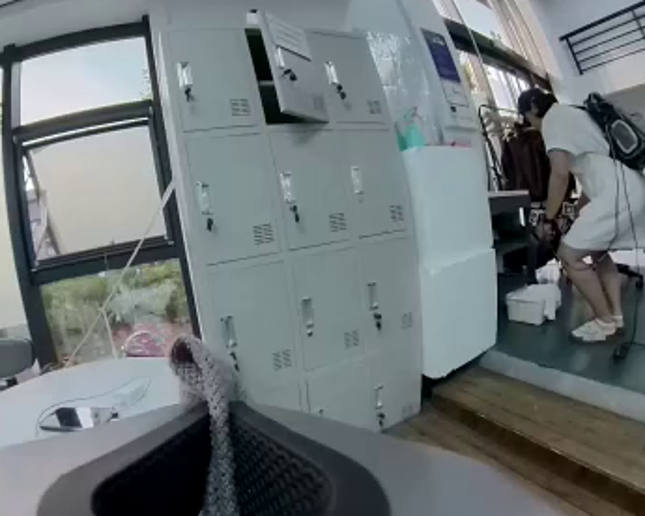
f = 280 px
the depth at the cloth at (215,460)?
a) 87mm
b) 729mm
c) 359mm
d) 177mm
a)
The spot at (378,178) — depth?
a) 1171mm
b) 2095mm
a)
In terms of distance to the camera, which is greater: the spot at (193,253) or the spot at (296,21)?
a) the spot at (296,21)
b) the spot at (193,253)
a)
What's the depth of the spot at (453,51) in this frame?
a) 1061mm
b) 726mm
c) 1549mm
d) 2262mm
d)
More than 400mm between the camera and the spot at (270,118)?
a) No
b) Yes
b)
